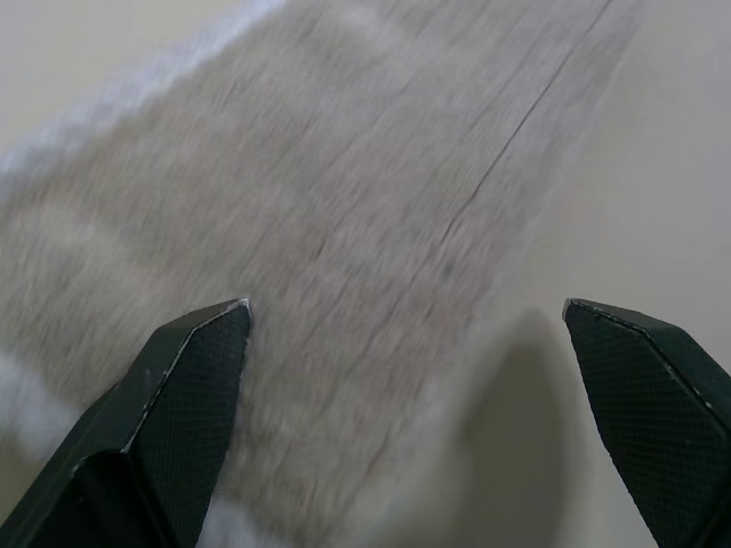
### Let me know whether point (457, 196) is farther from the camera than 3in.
yes

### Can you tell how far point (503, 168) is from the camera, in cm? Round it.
12cm

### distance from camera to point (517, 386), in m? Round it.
0.10m

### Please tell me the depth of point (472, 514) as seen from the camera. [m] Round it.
0.09m

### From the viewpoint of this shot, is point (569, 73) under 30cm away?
yes

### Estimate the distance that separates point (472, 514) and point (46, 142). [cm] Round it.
13cm

